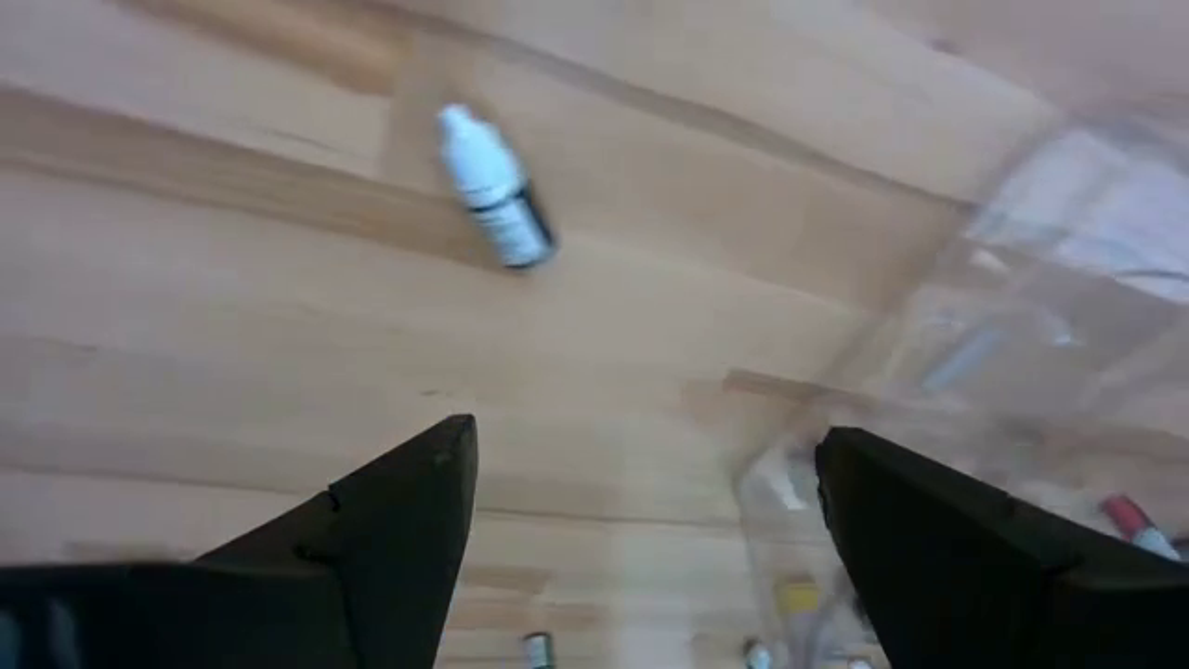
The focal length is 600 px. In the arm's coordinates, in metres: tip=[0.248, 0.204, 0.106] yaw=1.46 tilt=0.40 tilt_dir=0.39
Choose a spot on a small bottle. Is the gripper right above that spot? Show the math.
Small bottle: pixel (480, 160)
Going straight down, the gripper lands at: (569, 201)
Gap right in the picture ~ -0.024 m
Gap up in the picture ~ 0.019 m
Picture right, in the arm's axes = (cos(yaw), sin(yaw)) = (cos(1.46), sin(1.46)) = (0.111, 0.994)
Picture up, in the arm's axes = (-sin(yaw), cos(yaw)) = (-0.994, 0.111)
Move = gap right * picture right + gap up * picture up = -0.024 * (0.111, 0.994) + 0.019 * (-0.994, 0.111) = (-0.022, -0.022) m
Goal = tip + move = (0.248, 0.204) + (-0.022, -0.022) = (0.226, 0.182) m
Length of the move = sqrt((-0.022)**2 + (-0.022)**2) = 0.031 m
Lined up (within 0.02 m)? 0.031 >= 0.02, so no
